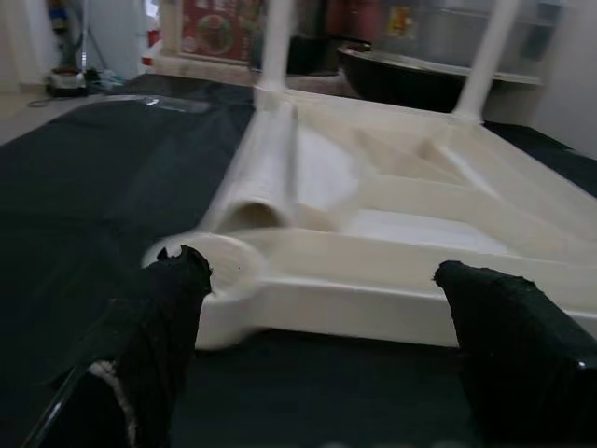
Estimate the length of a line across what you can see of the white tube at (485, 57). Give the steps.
Actual size: about 3.3 cm
Edge pixels: (476, 54), (498, 62)
Size in the image = sqrt((498 - 476)^2 + (62 - 54)^2) = 23 px
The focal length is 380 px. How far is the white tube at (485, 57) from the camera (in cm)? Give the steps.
Depth = focal length * actual size / size in the image = 380 * 3.3 / 23 = 54.5 cm
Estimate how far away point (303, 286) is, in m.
0.18
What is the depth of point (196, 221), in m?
0.29
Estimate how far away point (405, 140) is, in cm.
53.4
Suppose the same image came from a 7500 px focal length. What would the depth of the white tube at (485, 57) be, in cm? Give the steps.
Depth = focal length * actual size / size in the image = 7500 * 3.3 / 23 = 1076.1 cm
